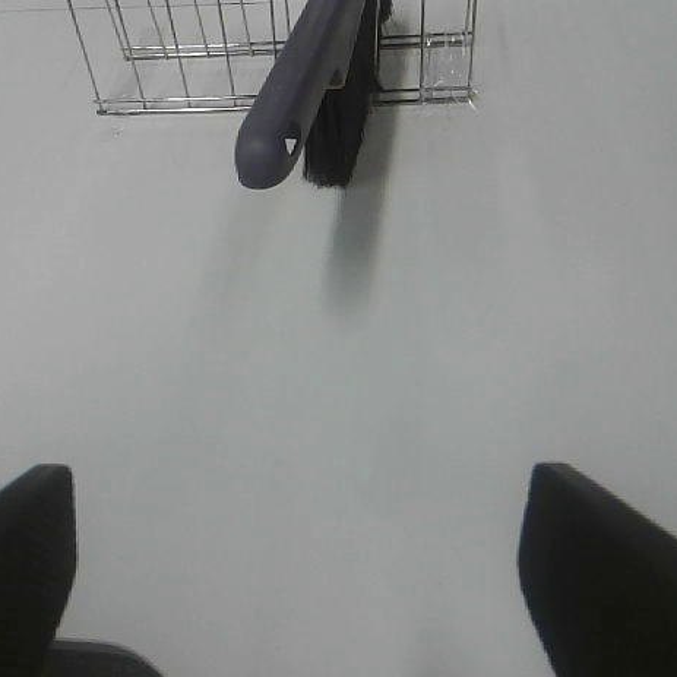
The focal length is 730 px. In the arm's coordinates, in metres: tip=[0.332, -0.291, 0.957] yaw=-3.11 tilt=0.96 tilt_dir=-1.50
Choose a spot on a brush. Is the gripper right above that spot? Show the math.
Brush: at (299, 89)
Spot straight below the gripper: below the picture
Error right in the picture ≈ -0.001 m
Error up in the picture ≈ 0.251 m
Picture right, in the arm's axes = (cos(yaw), sin(yaw)) = (cos(-3.11), sin(-3.11)) = (-1.000, -0.032)
Picture up, in the arm's axes = (-sin(yaw), cos(yaw)) = (0.032, -1.000)
Move = error right × picture right + error up × picture up = -0.001 × (-1.000, -0.032) + 0.251 × (0.032, -1.000) = (0.009, -0.251) m
New position = tip + move = (0.332, -0.291) + (0.009, -0.251) = (0.341, -0.542) m
Distance to move = √(0.009² + (-0.251)²) = 0.251 m
Lined up (within 0.02 m)? 0.251 ≥ 0.02, so no
